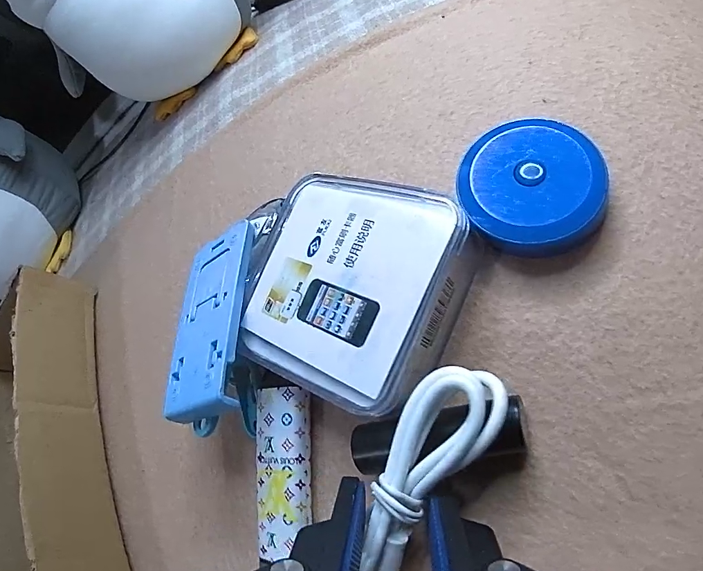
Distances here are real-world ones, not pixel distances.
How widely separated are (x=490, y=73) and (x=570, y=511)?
0.169 m

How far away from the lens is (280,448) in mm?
141

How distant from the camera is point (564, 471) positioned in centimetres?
10.2

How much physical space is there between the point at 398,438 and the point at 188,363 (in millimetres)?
83

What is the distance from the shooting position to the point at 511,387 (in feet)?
0.387

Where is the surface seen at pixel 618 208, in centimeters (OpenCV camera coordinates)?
(8.4, -2.9, 11.8)

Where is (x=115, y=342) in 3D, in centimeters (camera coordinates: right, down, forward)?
(-15.2, 2.9, 24.3)

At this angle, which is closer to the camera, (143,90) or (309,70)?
(309,70)

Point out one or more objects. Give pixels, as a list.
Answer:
- coiled white cable [427, 453]

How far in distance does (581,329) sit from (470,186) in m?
0.056

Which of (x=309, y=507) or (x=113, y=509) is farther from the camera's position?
(x=113, y=509)

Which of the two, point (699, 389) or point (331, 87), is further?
point (331, 87)

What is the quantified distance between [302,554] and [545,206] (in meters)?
0.114

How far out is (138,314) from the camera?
0.236 m

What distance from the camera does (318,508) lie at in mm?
137

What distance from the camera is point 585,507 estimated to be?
0.311 ft

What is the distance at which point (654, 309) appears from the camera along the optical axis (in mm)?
103

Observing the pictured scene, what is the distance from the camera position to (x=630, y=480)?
0.298 ft
